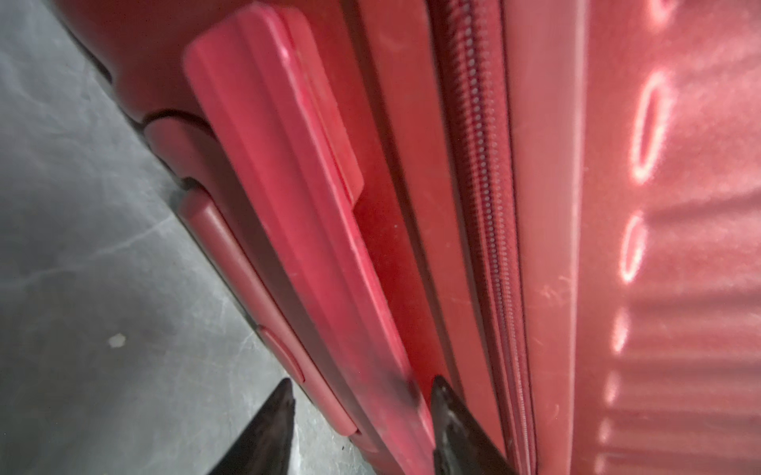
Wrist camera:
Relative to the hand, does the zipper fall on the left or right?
Right
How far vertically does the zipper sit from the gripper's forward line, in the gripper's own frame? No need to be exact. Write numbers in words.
Up by ten centimetres
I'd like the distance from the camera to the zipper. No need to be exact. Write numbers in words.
Five centimetres
